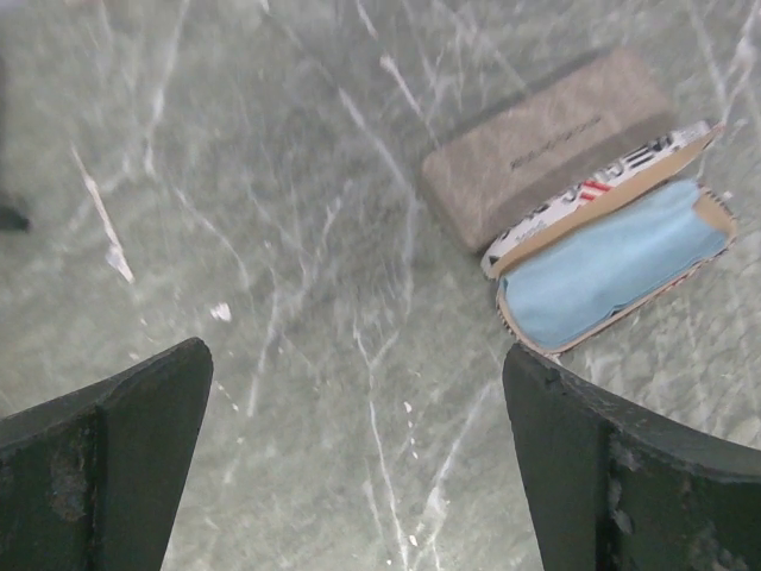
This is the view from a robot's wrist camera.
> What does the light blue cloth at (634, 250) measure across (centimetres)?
It's about 5 centimetres across.
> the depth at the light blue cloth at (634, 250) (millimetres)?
327 millimetres or so.
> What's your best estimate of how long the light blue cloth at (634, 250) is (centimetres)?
Probably 14 centimetres.
